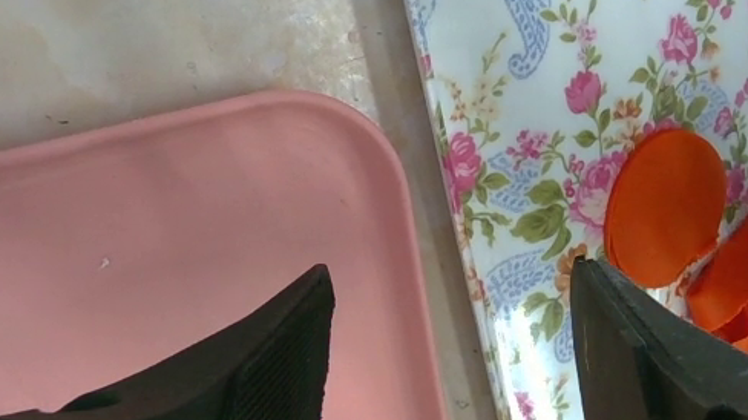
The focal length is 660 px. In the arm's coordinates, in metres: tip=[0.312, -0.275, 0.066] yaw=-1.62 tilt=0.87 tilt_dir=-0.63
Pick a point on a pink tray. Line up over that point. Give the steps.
Pink tray: pixel (14, 272)
Spot straight below the gripper: (372, 235)
Gap right in the picture ≈ -0.085 m
Gap up in the picture ≈ 0.003 m
Picture right, in the arm's axes = (cos(yaw), sin(yaw)) = (cos(-1.62), sin(-1.62)) = (-0.049, -0.999)
Picture up, in the arm's axes = (-sin(yaw), cos(yaw)) = (0.999, -0.049)
Move = gap right × picture right + gap up × picture up = -0.085 × (-0.049, -0.999) + 0.003 × (0.999, -0.049) = (0.007, 0.085) m
New position = tip + move = (0.312, -0.275) + (0.007, 0.085) = (0.319, -0.190) m
Length of the move = √(0.007² + 0.085²) = 0.085 m
Lined up already (within 0.02 m)? 0.085 ≥ 0.02, so no
